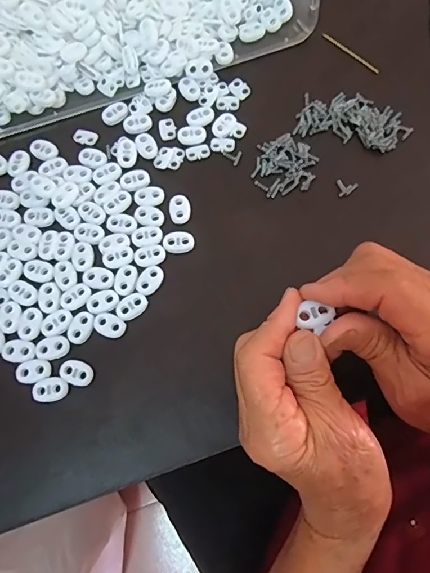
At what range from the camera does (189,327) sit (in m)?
0.305

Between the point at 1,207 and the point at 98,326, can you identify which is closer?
the point at 98,326

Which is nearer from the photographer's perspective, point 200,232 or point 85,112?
point 200,232

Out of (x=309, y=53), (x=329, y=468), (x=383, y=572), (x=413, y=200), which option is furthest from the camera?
(x=309, y=53)

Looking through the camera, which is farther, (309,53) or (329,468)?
(309,53)

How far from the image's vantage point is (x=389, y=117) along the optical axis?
13.45 inches

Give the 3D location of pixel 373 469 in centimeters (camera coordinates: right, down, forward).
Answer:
(7.7, 8.9, 21.2)

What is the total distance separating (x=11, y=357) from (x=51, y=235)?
0.296 feet

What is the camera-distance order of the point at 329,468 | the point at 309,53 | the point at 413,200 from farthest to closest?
1. the point at 309,53
2. the point at 413,200
3. the point at 329,468

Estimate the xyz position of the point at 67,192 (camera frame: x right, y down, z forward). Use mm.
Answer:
(-110, -71, 327)

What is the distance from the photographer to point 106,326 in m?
0.300

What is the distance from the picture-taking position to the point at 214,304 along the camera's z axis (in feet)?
1.015

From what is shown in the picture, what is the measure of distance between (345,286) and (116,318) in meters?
0.160

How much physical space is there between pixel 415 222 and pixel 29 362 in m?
0.290

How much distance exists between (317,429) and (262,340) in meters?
0.049

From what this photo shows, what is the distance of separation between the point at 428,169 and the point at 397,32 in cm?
12.7

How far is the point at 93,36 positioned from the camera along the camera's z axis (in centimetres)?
34.7

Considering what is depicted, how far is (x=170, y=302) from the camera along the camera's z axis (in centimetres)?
30.9

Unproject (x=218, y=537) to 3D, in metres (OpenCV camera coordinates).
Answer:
(0.004, 0.282, 0.495)

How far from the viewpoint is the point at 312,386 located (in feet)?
0.720

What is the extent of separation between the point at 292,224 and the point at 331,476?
18.0 centimetres

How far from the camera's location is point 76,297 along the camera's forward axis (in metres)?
0.308

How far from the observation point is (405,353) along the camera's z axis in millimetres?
214
